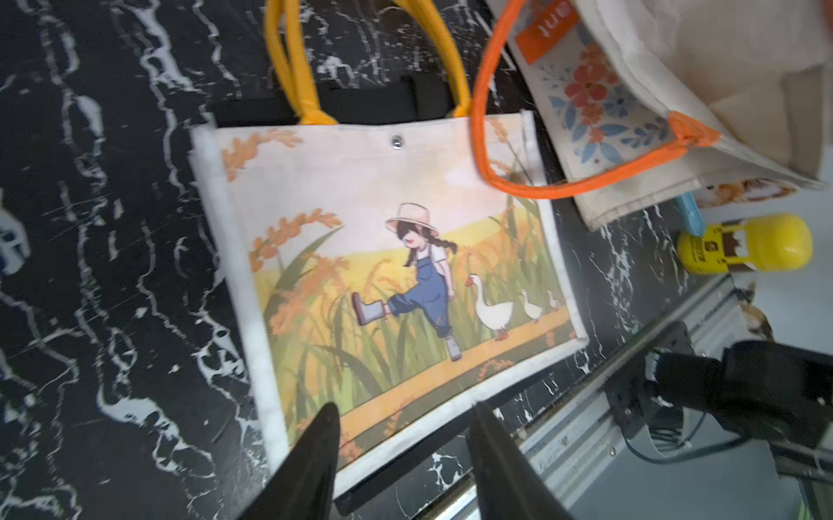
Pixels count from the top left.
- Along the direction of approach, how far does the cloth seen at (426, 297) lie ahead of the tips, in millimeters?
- Roughly 152 millimeters.
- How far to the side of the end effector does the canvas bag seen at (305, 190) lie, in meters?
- 0.076 meters left, approximately.
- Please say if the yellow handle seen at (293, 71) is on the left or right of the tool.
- That's left.
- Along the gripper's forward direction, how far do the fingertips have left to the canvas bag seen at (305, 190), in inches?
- Approximately 6.0 inches.
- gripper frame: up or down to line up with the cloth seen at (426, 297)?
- You'd move down.
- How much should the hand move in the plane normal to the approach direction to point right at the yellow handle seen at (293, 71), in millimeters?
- It's 85 millimeters left and 104 millimeters up.
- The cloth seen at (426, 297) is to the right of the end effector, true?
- Yes.
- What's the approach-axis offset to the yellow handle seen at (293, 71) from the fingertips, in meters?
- The yellow handle seen at (293, 71): 0.190 meters.
